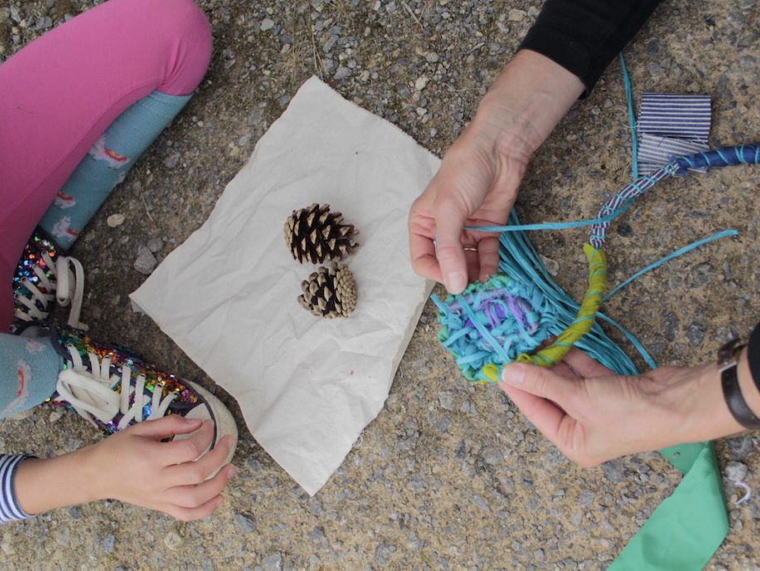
[request] what's the real distance the sequined sneaker at <127, 388> to the small pine cone at <319, 235>
a: 21 centimeters
b: 14 centimeters
[reply] a
[request] what's the real distance the surface at <546, 47> to the crumpled paper sheet at <263, 282>
a: 5 centimeters
b: 17 centimeters
c: 9 centimeters
d: 31 centimeters
[reply] d
[request] what's the real distance the surface at <381, 446> to the surface at <755, 213>
a: 17 centimeters
b: 35 centimeters
[reply] b
[request] Please tell me the depth of the small pine cone at <319, 235> as seen from the camera.
a: 139 centimeters
b: 74 centimeters
[reply] b
[request] Which has the larger distance to the camera, the surface at <412, 31> or the surface at <755, 213>?
a: the surface at <412, 31>
b: the surface at <755, 213>
[reply] a
